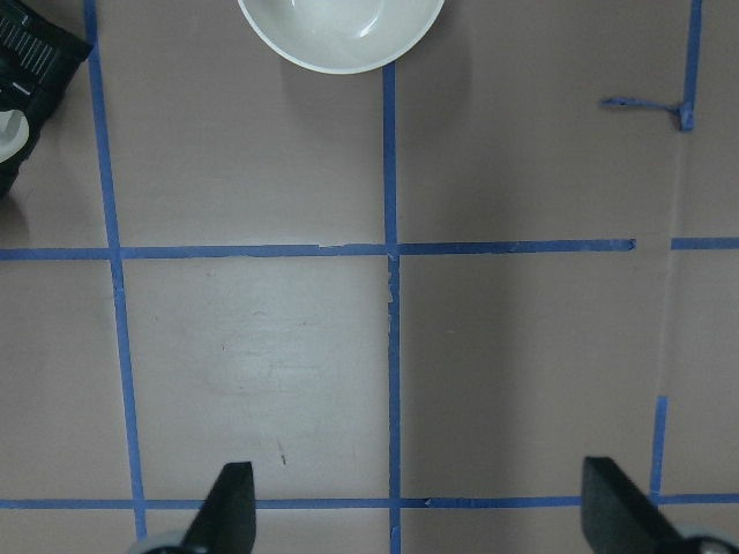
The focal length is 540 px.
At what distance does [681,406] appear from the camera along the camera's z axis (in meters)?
0.48

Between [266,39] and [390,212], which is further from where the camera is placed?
[390,212]

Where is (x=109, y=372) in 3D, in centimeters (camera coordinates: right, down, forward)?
(-23.7, 8.4, 48.2)

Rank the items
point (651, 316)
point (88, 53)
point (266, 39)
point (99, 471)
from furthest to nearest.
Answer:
point (99, 471), point (651, 316), point (88, 53), point (266, 39)

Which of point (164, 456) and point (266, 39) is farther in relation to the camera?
point (164, 456)

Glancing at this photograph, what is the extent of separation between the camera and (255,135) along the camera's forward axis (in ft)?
1.46

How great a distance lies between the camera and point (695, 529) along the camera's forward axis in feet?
1.65

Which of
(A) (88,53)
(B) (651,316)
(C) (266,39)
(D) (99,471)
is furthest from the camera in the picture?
(D) (99,471)

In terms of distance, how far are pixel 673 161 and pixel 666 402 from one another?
0.21 meters

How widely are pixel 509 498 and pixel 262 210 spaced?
34.7 cm

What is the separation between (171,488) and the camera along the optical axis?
502 mm

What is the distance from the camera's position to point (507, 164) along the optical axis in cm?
44.6

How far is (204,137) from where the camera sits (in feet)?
1.46

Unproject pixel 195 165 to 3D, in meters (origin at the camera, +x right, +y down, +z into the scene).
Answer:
(-0.148, -0.095, 0.450)

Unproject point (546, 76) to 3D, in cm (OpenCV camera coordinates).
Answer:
(14.1, -16.4, 43.4)

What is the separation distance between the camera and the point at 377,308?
47.0 cm

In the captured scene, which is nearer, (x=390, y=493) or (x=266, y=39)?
(x=266, y=39)

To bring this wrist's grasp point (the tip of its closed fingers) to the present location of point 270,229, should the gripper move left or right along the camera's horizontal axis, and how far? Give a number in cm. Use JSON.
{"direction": "left", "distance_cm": 10.0}

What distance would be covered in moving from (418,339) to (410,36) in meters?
0.25

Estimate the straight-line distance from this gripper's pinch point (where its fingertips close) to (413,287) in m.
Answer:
0.31

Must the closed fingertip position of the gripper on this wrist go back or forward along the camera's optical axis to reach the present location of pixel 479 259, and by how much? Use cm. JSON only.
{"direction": "forward", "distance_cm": 30.1}

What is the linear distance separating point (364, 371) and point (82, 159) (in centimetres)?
30.0

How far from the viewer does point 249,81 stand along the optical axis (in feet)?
1.44

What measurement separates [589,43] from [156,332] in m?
0.44

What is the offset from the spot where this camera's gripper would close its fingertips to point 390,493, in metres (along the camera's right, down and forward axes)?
(0.005, 0.143, 0.341)

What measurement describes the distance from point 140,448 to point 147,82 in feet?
1.06

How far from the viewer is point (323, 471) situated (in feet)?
1.63
